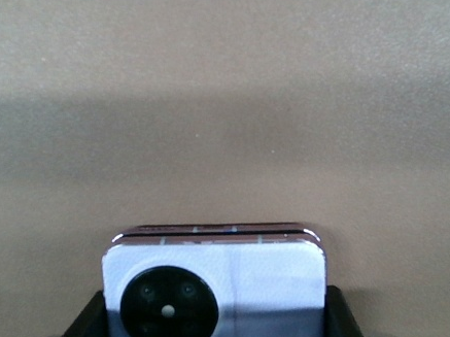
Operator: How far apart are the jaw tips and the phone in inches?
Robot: 1.6
